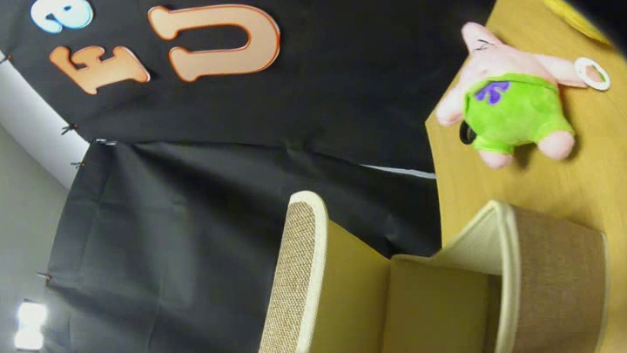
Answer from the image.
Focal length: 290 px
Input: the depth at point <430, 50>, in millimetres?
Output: Around 584 millimetres.
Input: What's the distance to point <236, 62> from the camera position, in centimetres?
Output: Around 68.5 centimetres.
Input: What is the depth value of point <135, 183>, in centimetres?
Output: Around 96.3 centimetres.
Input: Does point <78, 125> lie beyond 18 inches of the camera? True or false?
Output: True.
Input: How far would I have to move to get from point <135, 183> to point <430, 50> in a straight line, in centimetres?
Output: Around 110.1 centimetres.
